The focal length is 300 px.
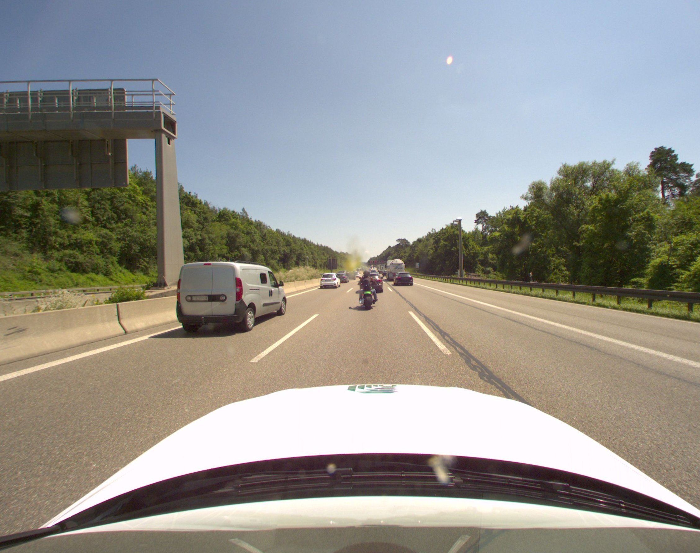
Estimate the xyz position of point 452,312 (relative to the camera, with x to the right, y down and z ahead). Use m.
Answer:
(3.74, 1.27, 10.75)

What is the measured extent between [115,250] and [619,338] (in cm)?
5001

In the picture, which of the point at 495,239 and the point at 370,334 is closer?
the point at 370,334

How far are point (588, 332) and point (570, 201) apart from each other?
2992 centimetres

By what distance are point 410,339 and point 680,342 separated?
5.35 metres

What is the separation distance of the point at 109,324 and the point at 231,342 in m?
3.56

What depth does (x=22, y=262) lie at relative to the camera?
1292 inches

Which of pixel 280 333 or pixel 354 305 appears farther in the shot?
pixel 354 305

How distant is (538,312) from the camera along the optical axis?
1031 cm

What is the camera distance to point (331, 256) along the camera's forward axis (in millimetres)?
56986

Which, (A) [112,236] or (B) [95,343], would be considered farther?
(A) [112,236]

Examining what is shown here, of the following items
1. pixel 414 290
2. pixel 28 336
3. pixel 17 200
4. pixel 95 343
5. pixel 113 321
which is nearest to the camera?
pixel 28 336

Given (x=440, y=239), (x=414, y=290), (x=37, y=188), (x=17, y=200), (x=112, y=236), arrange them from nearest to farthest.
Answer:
1. (x=37, y=188)
2. (x=414, y=290)
3. (x=17, y=200)
4. (x=112, y=236)
5. (x=440, y=239)

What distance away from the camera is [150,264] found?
46.4 meters

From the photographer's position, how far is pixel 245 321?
8120mm

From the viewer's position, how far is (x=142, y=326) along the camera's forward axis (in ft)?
29.2

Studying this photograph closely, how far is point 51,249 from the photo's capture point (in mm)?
36215

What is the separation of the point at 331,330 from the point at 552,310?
838cm

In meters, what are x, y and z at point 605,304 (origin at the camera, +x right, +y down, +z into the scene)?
(10.25, 1.10, 11.46)

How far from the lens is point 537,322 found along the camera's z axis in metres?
8.23

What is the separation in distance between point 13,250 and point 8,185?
1109 inches

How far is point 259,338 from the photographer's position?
7.20m

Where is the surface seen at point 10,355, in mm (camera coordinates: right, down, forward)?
(-6118, 1399, 5868)
